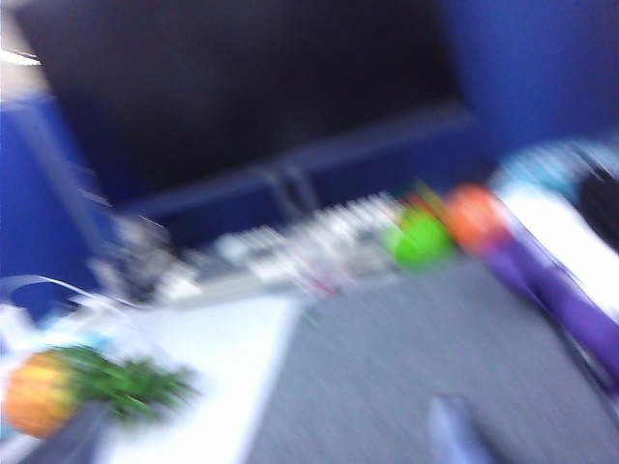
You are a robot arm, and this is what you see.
Question: In this picture, how far from the camera is the point at column 229, row 137? Answer in a sentence.
Answer: The point at column 229, row 137 sits 67.8 cm from the camera.

Question: Where along the depth axis is the point at column 99, row 275, counting from the camera? Answer in a sentence.
Answer: Along the camera's viewing axis, the point at column 99, row 275 is 102.2 cm out.

Question: Determine whether the point at column 316, row 144 is positioned at a distance of less than 40 cm from the camera. Reply YES or NO.
Answer: NO

Question: closest to cam between the point at column 122, row 419 and the point at column 74, row 279? Answer in a sentence.
Answer: When the point at column 122, row 419 and the point at column 74, row 279 are compared by distance to the camera, the closer is the point at column 122, row 419.

Question: How far is the point at column 229, row 137 away from the point at column 316, row 144? Answer in a sentence.
Answer: In the real scene, the point at column 229, row 137 and the point at column 316, row 144 are separated by 13.8 cm, point to point.

Question: Is the gap between the camera and the point at column 493, row 433 smaller than 72 cm? Reply YES or NO.
Answer: YES

Question: How far off is the point at column 366, row 435 from whoever took this picture? Answer in a sentence.
Answer: In camera coordinates, the point at column 366, row 435 has a depth of 34.4 cm.

